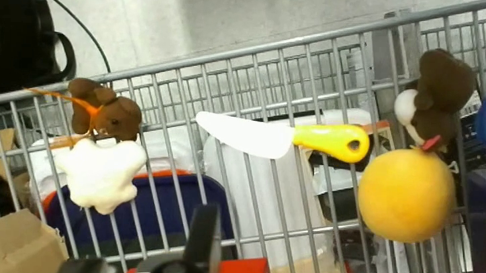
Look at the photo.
Which way in the image would the orange strip need to slide to cover the round orange ball, right or left? -> right
Suppose the image is a map with north at the bottom. Is the orange strip north of the round orange ball? -> no
After a 90-degree clockwise rotation of the image, is the round orange ball positioned below or above the orange strip? -> below
Viewing this photo on a small screen that starts at the top and scrolls down, which of the orange strip or the round orange ball comes into view last? -> the round orange ball
